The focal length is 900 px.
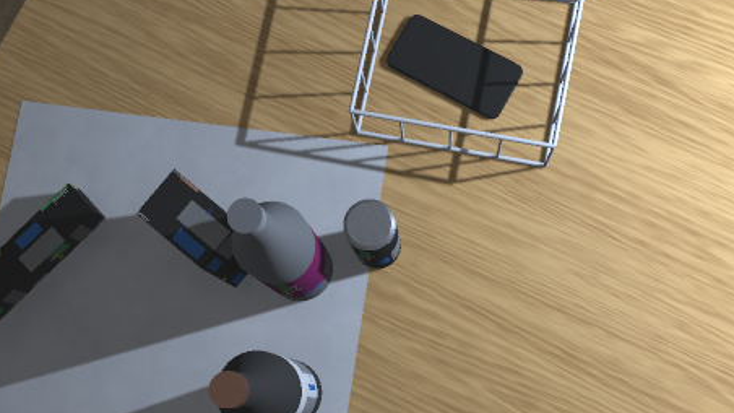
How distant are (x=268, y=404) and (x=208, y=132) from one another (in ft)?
1.337

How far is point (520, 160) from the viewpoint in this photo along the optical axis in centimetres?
103.6

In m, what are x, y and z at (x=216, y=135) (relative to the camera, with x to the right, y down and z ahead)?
(-0.180, -0.084, 1.077)

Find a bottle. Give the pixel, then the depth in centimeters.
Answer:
(265,392), 77.7 centimeters

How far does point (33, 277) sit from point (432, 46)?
1.767ft

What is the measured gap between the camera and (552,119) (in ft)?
3.423

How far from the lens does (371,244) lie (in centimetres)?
89.8

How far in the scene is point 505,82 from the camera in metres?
1.055

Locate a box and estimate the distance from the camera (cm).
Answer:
(28,257), 102.4 cm

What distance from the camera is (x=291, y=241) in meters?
0.823

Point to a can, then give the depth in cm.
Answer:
[372, 233], 90.0 cm

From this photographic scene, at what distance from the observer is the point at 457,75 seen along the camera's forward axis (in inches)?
41.78

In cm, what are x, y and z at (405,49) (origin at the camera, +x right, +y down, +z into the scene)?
(4.5, -18.4, 107.3)

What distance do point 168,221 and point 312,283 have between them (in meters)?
0.165

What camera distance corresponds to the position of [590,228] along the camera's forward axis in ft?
3.342

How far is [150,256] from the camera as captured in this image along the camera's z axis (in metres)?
1.052
